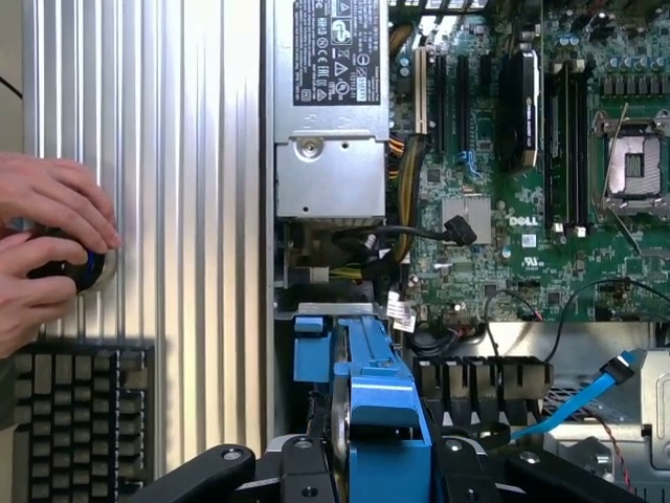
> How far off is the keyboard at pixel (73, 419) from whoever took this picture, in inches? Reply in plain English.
Around 15.0 inches.
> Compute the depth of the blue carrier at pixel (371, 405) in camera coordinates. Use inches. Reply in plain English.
About 4.5 inches.
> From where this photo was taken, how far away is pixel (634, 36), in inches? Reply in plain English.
14.8 inches.
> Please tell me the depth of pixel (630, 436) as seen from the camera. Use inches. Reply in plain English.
I'd estimate 11.7 inches.
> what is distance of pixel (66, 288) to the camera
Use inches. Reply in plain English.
Depth: 13.6 inches.
